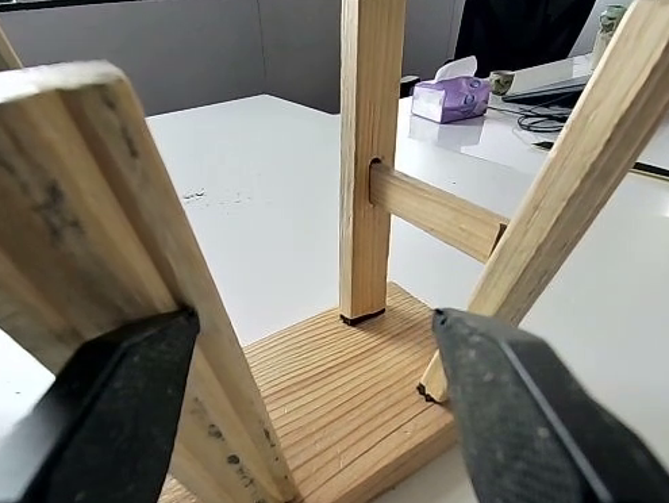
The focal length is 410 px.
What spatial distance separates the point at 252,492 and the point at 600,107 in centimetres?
17.7

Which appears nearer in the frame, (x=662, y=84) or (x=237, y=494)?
(x=662, y=84)

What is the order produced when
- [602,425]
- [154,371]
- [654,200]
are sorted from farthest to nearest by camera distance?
[654,200] → [154,371] → [602,425]

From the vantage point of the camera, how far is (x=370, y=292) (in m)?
0.274

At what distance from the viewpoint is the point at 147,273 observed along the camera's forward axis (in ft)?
0.295

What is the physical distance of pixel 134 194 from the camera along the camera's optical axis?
0.081 metres

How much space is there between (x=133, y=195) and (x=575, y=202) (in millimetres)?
119

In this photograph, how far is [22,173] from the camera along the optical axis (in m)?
0.070

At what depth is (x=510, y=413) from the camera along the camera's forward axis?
66mm

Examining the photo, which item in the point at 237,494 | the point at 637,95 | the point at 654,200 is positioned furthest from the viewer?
the point at 654,200

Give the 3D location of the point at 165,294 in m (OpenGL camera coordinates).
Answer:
(-0.039, -0.010, -0.094)

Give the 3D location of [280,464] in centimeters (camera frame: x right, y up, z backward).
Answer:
(-2.3, -9.0, -16.4)

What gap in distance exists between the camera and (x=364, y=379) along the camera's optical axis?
24.4 cm

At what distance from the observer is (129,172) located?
0.259ft

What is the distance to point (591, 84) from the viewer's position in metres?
0.119

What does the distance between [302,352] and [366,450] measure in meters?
0.081

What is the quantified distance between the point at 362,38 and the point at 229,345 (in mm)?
152

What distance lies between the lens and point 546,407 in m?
0.059

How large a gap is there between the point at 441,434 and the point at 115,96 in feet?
0.710

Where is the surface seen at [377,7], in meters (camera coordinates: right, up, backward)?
(0.019, 0.106, -0.194)

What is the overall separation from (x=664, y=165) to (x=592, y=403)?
703 millimetres

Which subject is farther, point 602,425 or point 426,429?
point 426,429

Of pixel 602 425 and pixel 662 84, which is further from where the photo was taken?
pixel 662 84
